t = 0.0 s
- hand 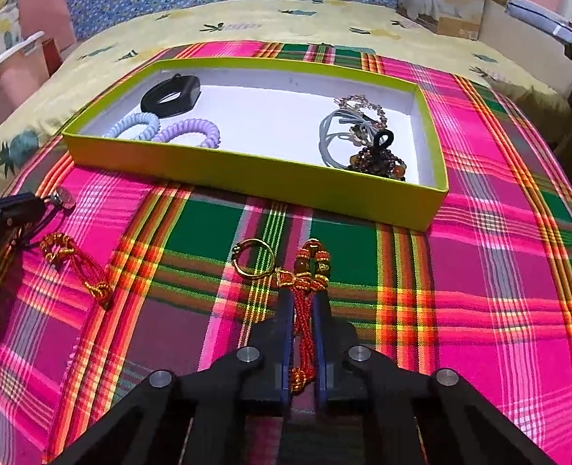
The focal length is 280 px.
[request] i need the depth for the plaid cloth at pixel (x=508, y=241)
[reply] 150 mm.
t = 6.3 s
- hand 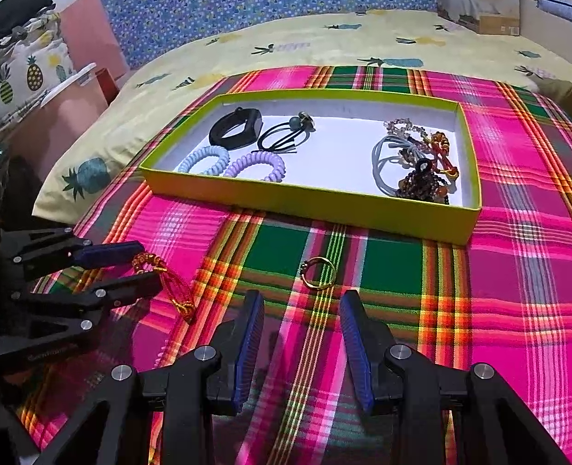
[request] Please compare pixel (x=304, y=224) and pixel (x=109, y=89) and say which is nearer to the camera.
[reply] Pixel (x=304, y=224).
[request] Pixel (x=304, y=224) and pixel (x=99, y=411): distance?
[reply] 168 mm.
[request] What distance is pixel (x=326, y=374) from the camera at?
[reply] 131 mm.
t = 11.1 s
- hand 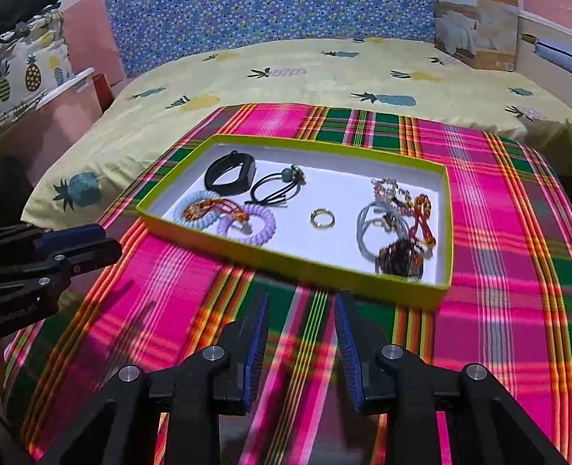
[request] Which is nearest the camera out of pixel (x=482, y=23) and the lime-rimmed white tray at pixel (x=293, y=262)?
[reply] The lime-rimmed white tray at pixel (x=293, y=262).
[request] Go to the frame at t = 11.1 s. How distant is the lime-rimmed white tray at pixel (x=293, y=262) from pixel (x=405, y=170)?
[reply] 165 mm.
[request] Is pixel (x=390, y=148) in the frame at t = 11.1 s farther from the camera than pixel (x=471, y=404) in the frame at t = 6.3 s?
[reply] Yes.
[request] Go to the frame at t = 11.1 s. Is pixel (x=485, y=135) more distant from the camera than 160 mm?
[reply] Yes.
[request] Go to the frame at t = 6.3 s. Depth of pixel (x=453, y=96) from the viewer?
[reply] 284 mm.
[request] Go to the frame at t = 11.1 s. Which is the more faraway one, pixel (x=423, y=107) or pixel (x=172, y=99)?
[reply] Pixel (x=172, y=99).
